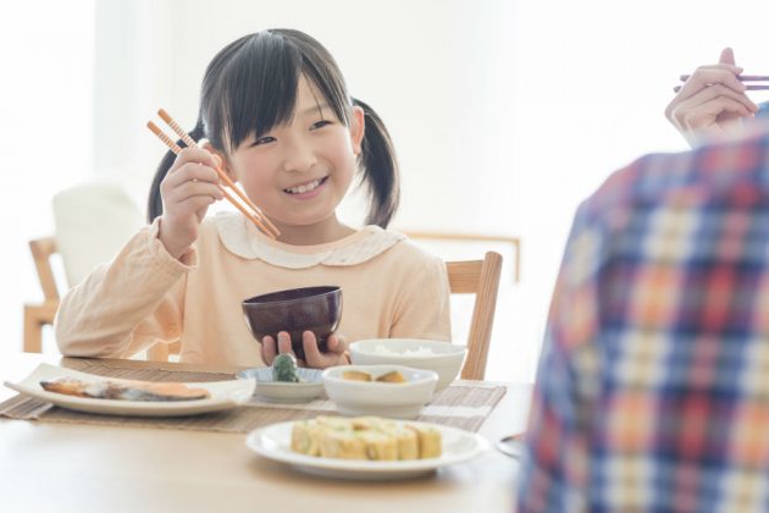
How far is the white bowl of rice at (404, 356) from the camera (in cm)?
124.6
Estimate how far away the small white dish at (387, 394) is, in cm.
109.6
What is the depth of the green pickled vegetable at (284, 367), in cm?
123.0
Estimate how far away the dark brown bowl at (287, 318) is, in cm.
133.6
